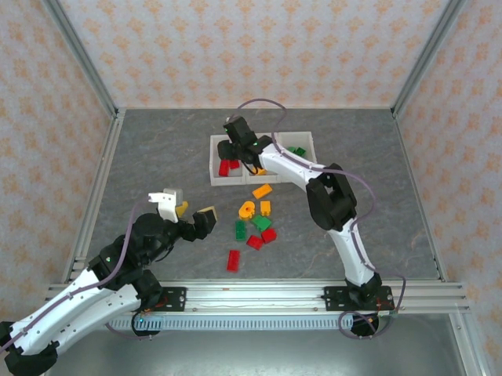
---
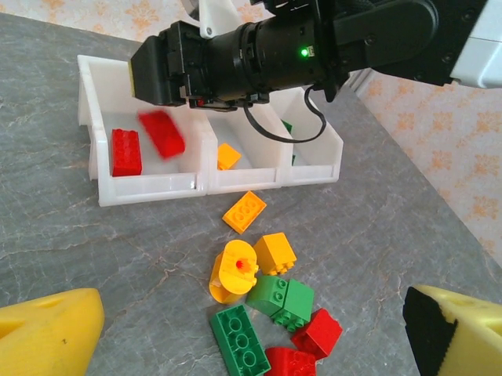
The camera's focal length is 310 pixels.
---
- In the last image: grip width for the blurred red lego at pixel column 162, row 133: 38 millimetres.
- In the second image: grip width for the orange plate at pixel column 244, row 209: 34 millimetres.
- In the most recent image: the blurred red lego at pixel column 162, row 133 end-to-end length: 62 millimetres.
